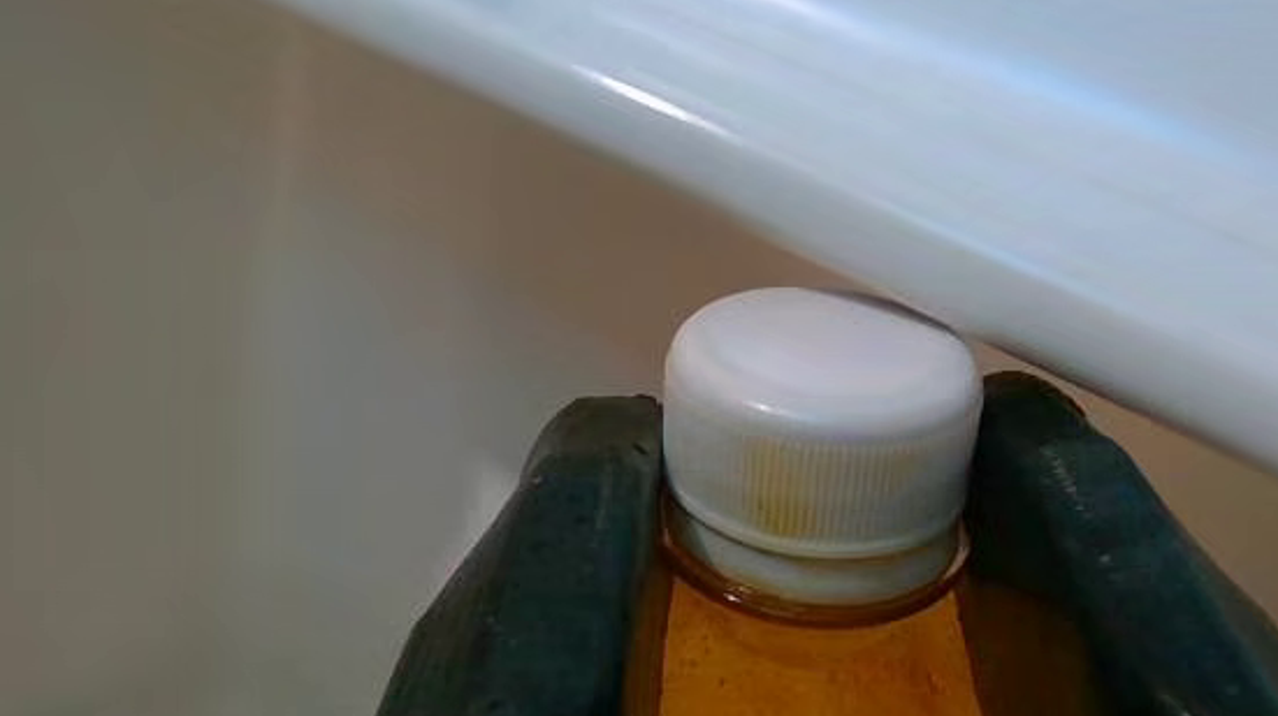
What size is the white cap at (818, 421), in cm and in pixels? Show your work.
True size: about 2.8 cm
Endpoints: (799, 600), (833, 292)
Size in pixels = sqrt((833 - 799)^2 + (600 - 292)^2) = 310 px
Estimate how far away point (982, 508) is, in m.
0.078
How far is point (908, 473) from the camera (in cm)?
7.3
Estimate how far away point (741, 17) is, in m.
0.125
